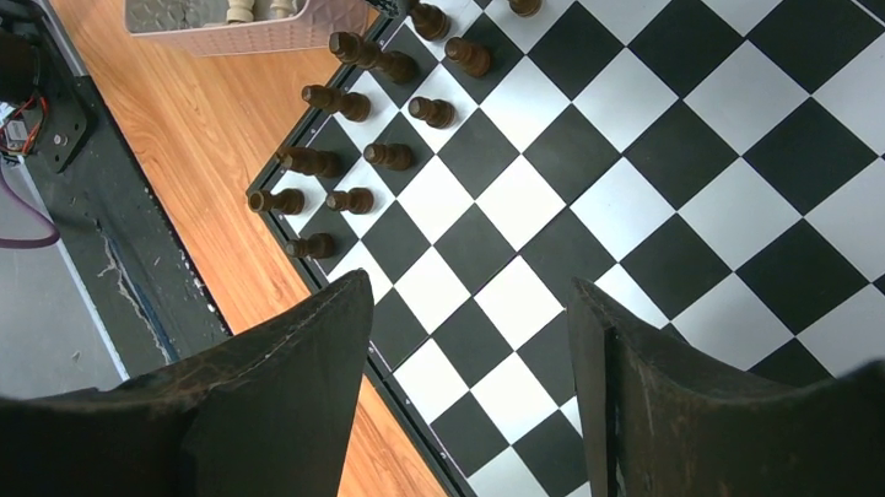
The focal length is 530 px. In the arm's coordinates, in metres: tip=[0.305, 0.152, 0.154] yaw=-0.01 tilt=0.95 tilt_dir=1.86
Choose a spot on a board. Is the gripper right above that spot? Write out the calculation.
Board: pixel (722, 149)
Going straight down, the gripper lands at: (571, 262)
Gap right in the image ≈ 0.068 m
Gap up in the image ≈ 0.052 m
Image right, in the arm's axes = (cos(yaw), sin(yaw)) = (cos(-0.01), sin(-0.01)) = (1.000, -0.010)
Image up, in the arm's axes = (-sin(yaw), cos(yaw)) = (0.010, 1.000)
Move = gap right · image right + gap up · image up = 0.068 · (1.000, -0.010) + 0.052 · (0.010, 1.000) = (0.069, 0.051) m
Goal = tip + move = (0.305, 0.152) + (0.069, 0.051) = (0.374, 0.203) m
Distance to move = √(0.069² + 0.051²) = 0.086 m
Lined up (within 0.02 m)? 0.086 ≥ 0.02, so no
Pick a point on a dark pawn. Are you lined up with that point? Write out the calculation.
Dark pawn: pixel (465, 53)
Going straight down, the gripper lands at: (571, 262)
Gap right in the image ≈ -0.046 m
Gap up in the image ≈ 0.104 m
Image right, in the arm's axes = (cos(yaw), sin(yaw)) = (cos(-0.01), sin(-0.01)) = (1.000, -0.010)
Image up, in the arm's axes = (-sin(yaw), cos(yaw)) = (0.010, 1.000)
Move = gap right · image right + gap up · image up = -0.046 · (1.000, -0.010) + 0.104 · (0.010, 1.000) = (-0.045, 0.104) m
Goal = tip + move = (0.305, 0.152) + (-0.045, 0.104) = (0.260, 0.256) m
Distance to move = √((-0.045)² + 0.104²) = 0.113 m
Lined up (within 0.02 m)? 0.113 ≥ 0.02, so no
